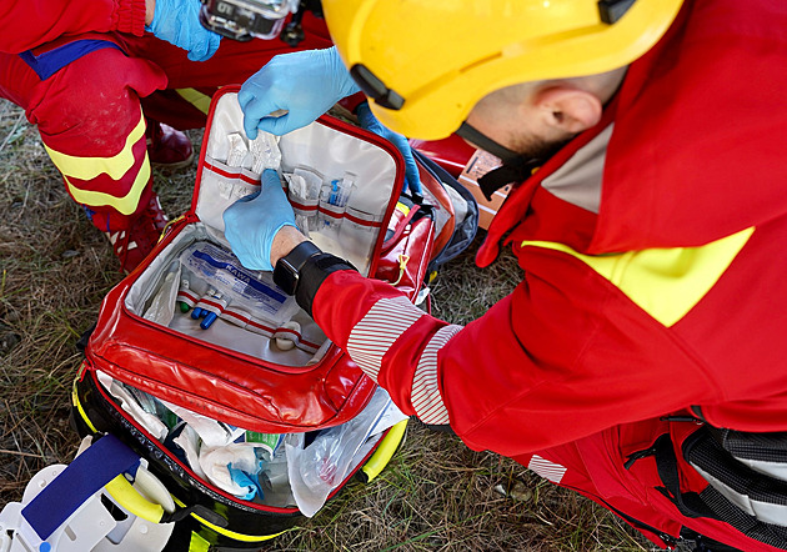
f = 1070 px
Q1. Determine whether the black rubber cuff seen at column 317, row 277 or the black buckle seen at column 376, row 88 is closer to the camera.
A1. black buckle

Q2. How far should the jaws open to grab the black buckle seen at column 376, row 88 (metres)? Leave out the unit.
A2. 0.02

Q3. Determine the physical width of the blue nitrile glove seen at column 294, row 90. Give it in metres. Leave out the unit.
A3. 0.10

Q4. How long is the black buckle seen at column 376, row 88, measured along its longest visible side (metres)? Leave out the unit.
A4. 0.07

